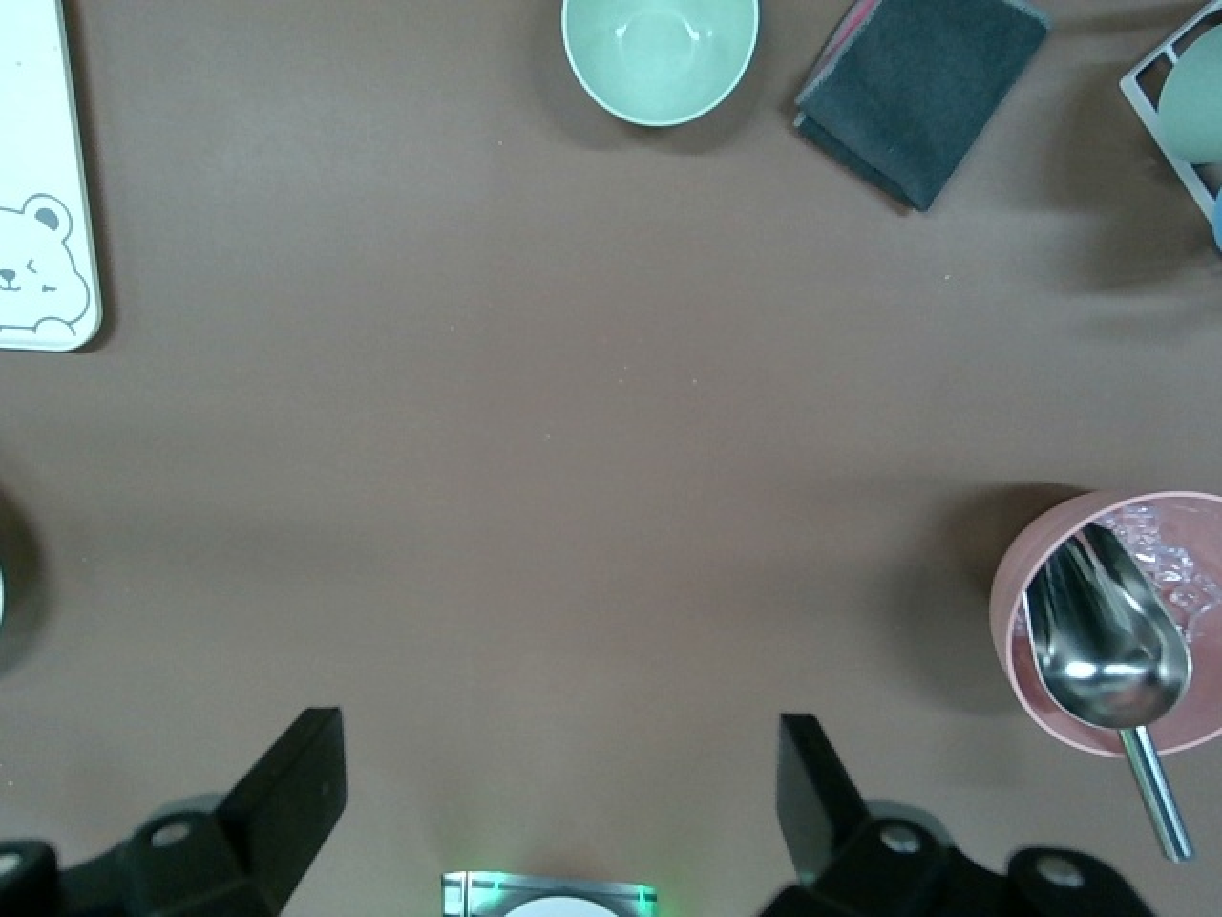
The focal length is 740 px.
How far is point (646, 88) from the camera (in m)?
0.494
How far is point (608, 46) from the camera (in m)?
0.487
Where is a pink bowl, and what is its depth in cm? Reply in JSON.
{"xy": [1190, 516], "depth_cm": 53.2}
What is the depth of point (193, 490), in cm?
58.7
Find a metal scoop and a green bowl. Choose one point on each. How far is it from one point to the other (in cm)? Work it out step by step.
Metal scoop: pixel (1114, 663), depth ≈ 50.1 cm
Green bowl: pixel (655, 62), depth ≈ 49.3 cm
Gap across the image ≈ 51.4 cm
Depth gap = 50.1 - 49.3 = 0.8 cm
Distance = sqrt(gap across the image^2 + depth gap^2) = sqrt(51.4^2 + 0.8^2) = 51.4 cm
